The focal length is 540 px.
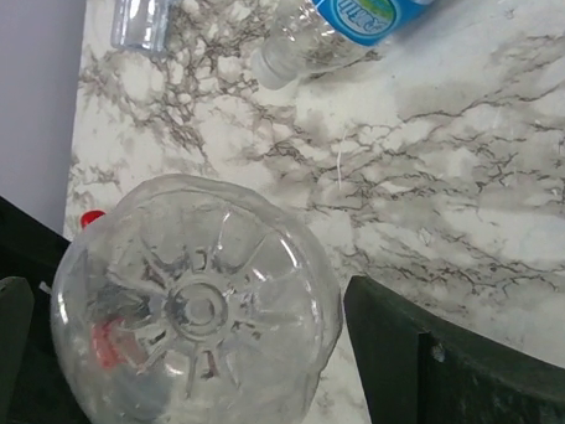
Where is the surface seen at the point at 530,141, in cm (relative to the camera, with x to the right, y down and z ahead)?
(12.1, -3.4, 28.2)

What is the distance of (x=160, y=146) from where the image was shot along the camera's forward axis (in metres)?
0.56

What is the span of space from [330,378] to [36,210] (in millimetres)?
603

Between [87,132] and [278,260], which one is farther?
[87,132]

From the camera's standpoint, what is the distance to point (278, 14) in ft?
1.28

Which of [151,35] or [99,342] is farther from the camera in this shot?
[151,35]

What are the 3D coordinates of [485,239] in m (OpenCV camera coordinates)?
(0.105, 0.015, 0.298)

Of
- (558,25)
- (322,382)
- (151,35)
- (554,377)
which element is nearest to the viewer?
(554,377)

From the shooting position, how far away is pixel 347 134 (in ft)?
1.21

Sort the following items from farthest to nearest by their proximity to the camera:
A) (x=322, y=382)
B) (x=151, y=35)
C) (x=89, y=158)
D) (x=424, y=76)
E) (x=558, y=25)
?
(x=89, y=158) > (x=151, y=35) > (x=322, y=382) > (x=424, y=76) > (x=558, y=25)

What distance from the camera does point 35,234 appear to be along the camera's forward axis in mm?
240

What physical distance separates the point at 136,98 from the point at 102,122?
104mm

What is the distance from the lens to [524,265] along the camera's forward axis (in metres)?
0.28

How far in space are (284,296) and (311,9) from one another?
0.26 metres

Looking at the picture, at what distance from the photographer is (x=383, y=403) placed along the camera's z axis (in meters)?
0.12

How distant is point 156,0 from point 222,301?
515mm

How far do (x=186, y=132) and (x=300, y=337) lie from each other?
42.6cm

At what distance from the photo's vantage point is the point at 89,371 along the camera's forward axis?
123mm

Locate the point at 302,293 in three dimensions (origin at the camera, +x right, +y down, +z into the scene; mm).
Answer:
(4, 19, 129)

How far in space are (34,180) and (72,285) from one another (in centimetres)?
74.3

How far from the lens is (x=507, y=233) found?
0.29 metres

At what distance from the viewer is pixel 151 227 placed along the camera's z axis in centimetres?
12.5

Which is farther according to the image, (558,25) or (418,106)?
(418,106)
